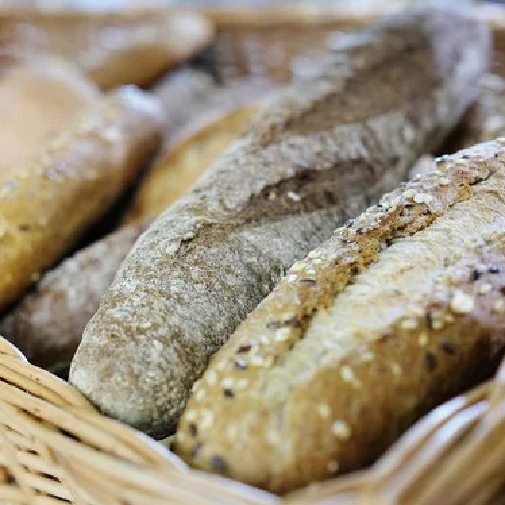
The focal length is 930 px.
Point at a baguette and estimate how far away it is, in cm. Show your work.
Pixel: (272, 205)
Edge pixels: (89, 396), (462, 15)
Apparent span = √((462 − 89)² + (396 − 15)²) = 533 px
Physical span ≈ 24.7 cm
Distance from the camera = focal length × physical span ÷ apparent span = 930 × 24.7 ÷ 533 = 43.1 cm
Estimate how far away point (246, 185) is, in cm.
43.2
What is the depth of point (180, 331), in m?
0.387
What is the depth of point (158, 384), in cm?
37.5
